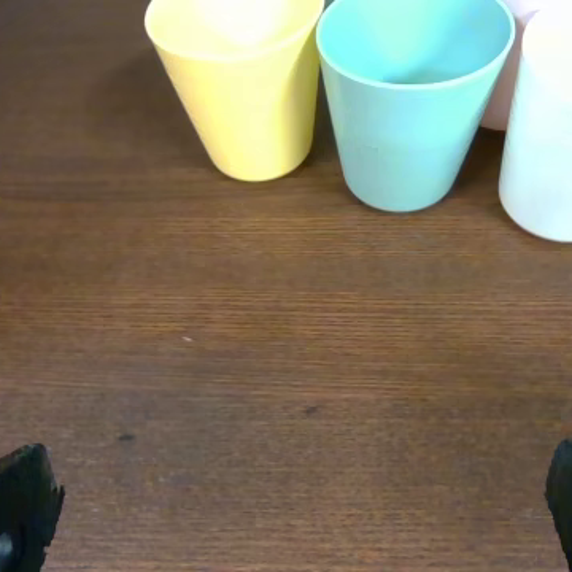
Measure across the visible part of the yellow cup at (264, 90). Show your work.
Real size ~ 6.5 cm
Opposite edges: (175, 90), (316, 90)
Size in pixels = 316 - 175 = 141 px
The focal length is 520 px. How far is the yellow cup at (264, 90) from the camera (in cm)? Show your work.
Depth = focal length * real size / size in pixels = 520 * 6.5 / 141 = 24.0 cm
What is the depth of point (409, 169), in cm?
22.5
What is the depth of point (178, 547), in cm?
18.9
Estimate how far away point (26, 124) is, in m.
0.323
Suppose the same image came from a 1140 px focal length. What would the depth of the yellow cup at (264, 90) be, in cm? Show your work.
Depth = focal length * real size / size in pixels = 1140 * 6.5 / 141 = 52.6 cm
